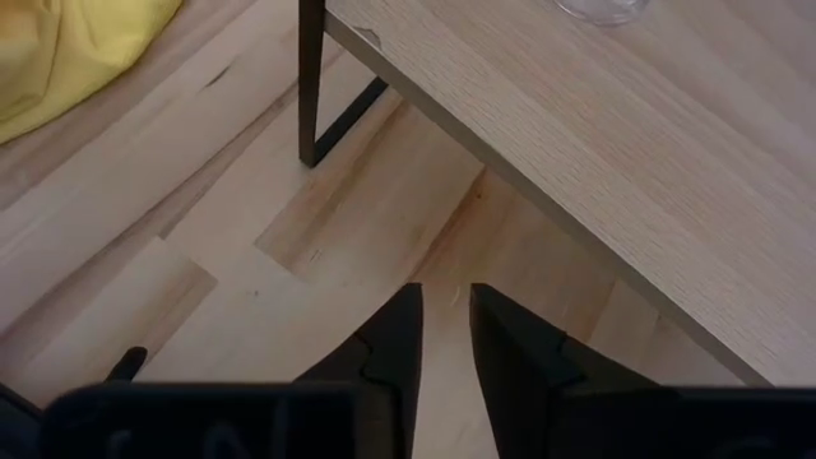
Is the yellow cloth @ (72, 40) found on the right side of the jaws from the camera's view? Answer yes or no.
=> No
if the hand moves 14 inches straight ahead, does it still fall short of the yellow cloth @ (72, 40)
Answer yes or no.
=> No
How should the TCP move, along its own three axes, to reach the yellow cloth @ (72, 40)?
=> Left by 8.5 inches; up by 3.2 inches; forward by 6.9 inches
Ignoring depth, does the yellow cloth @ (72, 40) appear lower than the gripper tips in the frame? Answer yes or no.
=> No
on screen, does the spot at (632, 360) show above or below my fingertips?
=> Below
